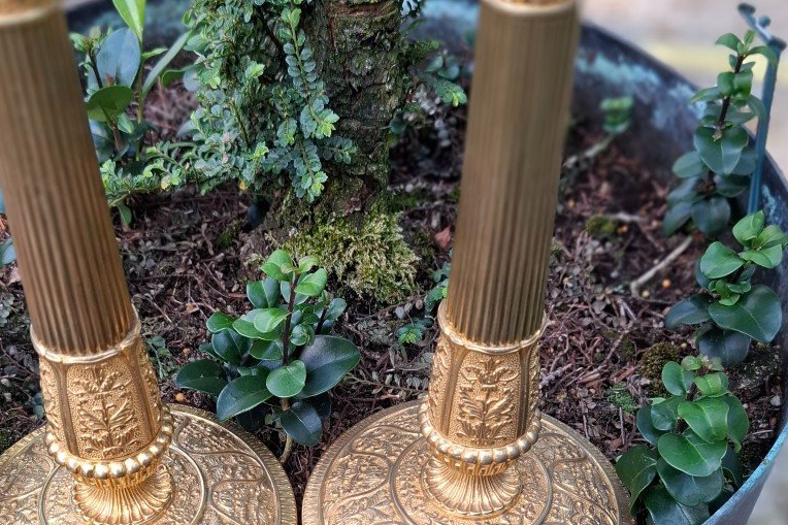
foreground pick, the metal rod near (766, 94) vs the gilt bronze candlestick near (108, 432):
gilt bronze candlestick
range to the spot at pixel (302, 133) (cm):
70.0
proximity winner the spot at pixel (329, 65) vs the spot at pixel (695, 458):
spot at pixel (695, 458)
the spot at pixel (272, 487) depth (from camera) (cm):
64.0
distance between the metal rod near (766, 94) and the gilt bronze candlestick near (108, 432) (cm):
28.7
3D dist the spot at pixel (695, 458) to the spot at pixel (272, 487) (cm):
14.8
